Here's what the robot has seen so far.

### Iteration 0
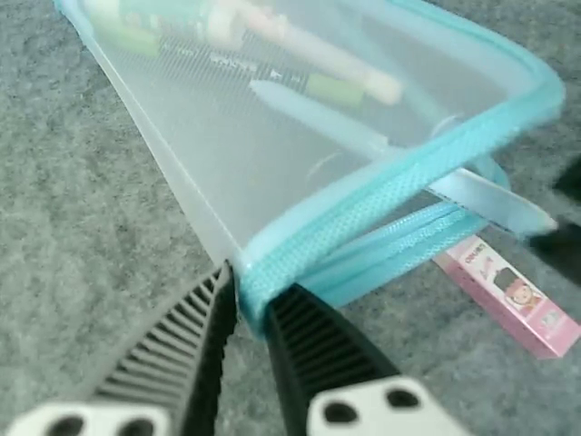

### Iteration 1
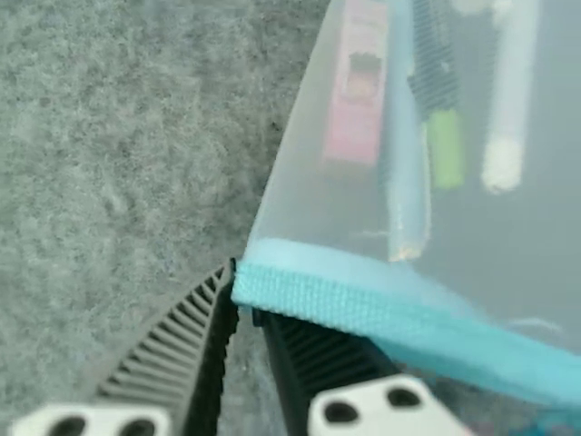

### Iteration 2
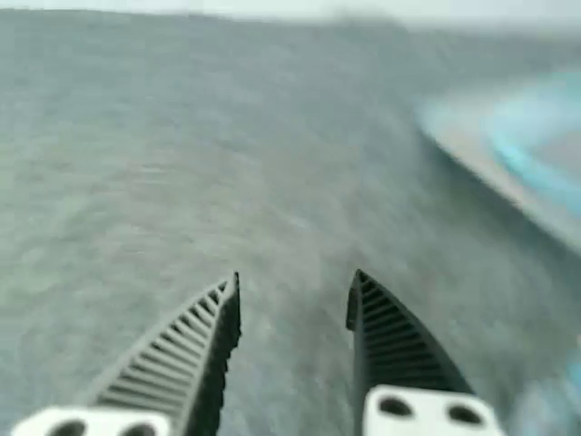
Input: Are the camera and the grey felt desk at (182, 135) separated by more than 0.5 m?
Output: No
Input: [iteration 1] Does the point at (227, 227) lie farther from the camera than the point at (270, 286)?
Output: Yes
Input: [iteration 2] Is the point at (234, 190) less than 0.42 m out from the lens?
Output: Yes
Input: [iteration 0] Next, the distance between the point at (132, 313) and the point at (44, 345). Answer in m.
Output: 0.034 m
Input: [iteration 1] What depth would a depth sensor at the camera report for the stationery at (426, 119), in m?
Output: 0.151 m
